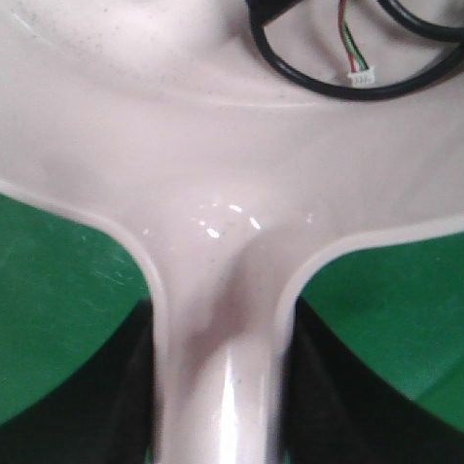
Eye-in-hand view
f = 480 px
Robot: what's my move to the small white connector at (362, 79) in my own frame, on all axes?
Right by 0.04 m; up by 0.05 m; forward by 0.05 m.
